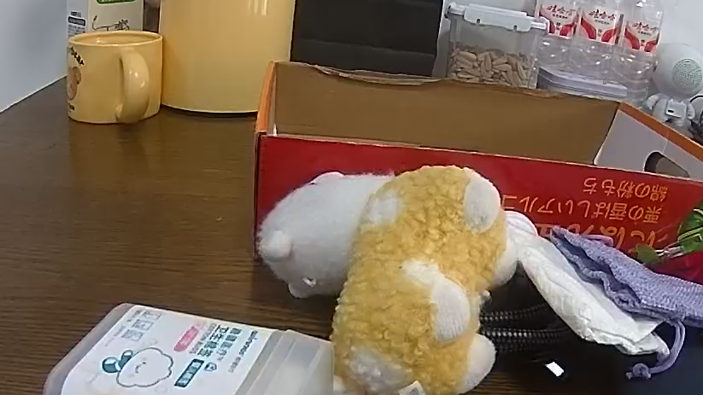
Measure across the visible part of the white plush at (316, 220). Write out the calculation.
Real span ≈ 5.9 cm
Edge pixels: (288, 287), (338, 173)
Span in pixels = √((338 − 288)² + (287 − 173)²) = 124 px
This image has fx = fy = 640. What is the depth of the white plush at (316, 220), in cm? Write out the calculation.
Distance = focal length × real span / span in pixels = 640 × 5.9 / 124 = 30.5 cm
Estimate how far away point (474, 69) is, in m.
0.731
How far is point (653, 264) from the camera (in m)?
0.366
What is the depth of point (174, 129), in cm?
54.8
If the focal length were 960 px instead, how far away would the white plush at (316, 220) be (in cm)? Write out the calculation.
Distance = focal length × real span / span in pixels = 960 × 5.9 / 124 = 45.7 cm
